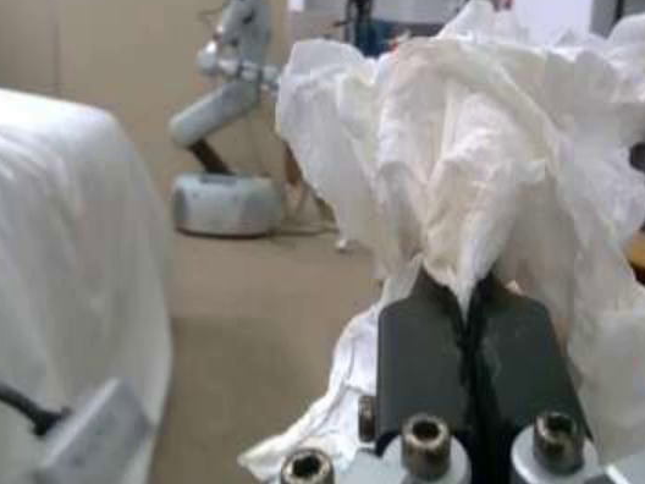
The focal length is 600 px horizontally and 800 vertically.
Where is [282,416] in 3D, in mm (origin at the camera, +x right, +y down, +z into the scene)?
(-92, 319, 1458)

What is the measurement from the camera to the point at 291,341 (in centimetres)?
191.7

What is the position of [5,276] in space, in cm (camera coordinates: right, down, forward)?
(-28.7, 2.5, 58.7)

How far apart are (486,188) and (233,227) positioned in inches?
123.77

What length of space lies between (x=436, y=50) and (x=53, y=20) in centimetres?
384.0

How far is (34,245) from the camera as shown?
707 millimetres

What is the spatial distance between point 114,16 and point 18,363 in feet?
11.043

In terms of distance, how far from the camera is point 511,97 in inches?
5.44

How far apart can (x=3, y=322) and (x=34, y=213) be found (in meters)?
0.220

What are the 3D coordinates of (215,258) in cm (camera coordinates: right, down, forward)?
(-47.6, 6.0, 281.7)

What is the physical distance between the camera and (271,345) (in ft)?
6.143

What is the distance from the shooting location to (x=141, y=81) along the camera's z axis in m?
3.646

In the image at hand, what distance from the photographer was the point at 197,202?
10.474 feet

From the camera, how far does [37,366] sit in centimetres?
55.9

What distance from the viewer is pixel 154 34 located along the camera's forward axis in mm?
3633

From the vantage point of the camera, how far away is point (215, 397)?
1558 millimetres
